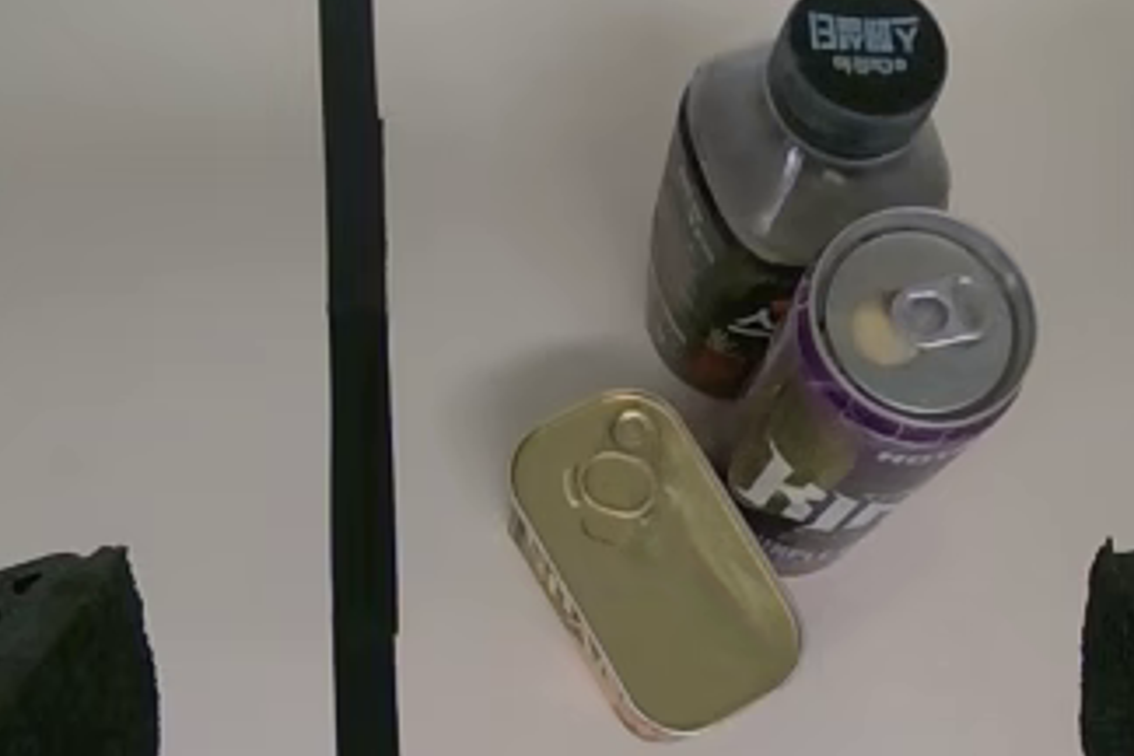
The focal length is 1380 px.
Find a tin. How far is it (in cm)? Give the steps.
Pixel: (652, 568)
Opposite edges: (560, 415), (737, 710)
Span in pixels = √((737 - 560)² + (710 - 415)²) = 344 px
Actual span ≈ 9.9 cm
Depth = focal length · actual span / span in pixels = 1380 · 9.9 / 344 = 39.7 cm
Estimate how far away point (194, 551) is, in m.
0.42
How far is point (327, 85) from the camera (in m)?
0.47
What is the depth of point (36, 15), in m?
0.46
